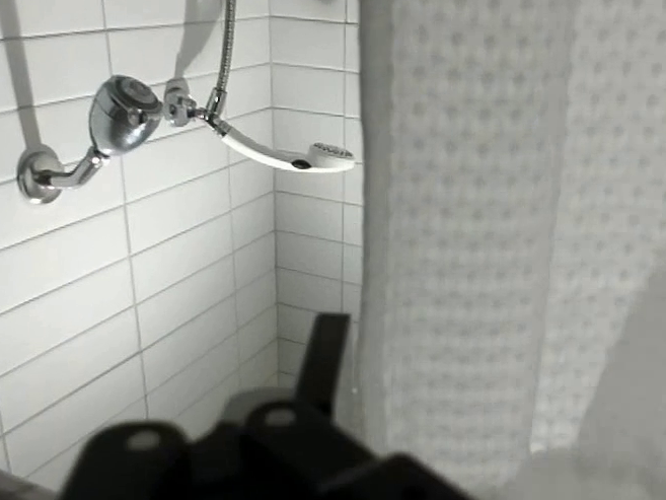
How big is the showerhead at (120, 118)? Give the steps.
Real size ≈ 9.0 cm
Edge pixels: (98, 152), (143, 84)
Size in pixels = √((143 - 98)² + (152 - 84)²) = 82 px
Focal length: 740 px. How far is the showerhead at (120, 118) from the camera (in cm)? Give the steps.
Depth = focal length × real size / size in pixels = 740 × 9.0 / 82 = 81.2 cm
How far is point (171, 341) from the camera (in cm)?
114.8
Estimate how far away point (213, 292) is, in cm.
122.6
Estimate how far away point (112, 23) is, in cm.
91.9
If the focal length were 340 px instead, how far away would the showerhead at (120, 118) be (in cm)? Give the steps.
Depth = focal length × real size / size in pixels = 340 × 9.0 / 82 = 37.3 cm
